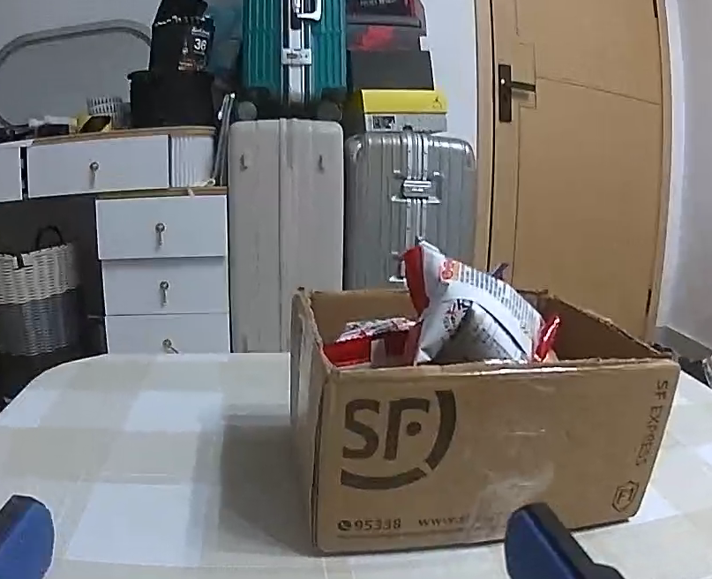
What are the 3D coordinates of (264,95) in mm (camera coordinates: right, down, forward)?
(-230, -519, 1367)

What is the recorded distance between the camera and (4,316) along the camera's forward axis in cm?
128.9

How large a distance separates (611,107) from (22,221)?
2.232 m

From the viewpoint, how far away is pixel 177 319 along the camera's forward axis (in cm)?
139.8

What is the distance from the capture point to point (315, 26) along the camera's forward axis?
134.0cm

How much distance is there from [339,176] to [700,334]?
1707 mm

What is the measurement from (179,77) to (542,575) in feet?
4.772

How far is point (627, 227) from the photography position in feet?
6.925

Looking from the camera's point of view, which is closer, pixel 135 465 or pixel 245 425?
pixel 135 465

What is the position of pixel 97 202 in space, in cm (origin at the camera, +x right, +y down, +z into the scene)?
(-66.1, -23.9, 128.4)

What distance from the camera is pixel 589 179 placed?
2041 mm

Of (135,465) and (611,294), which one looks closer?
(135,465)

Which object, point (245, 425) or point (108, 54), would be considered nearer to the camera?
point (245, 425)

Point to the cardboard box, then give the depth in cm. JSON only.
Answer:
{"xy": [480, 454], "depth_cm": 24.3}

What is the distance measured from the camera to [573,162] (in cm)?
201.5

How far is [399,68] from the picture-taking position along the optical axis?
4.876 feet

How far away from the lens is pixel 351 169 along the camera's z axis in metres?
1.392

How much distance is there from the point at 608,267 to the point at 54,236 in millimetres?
2089
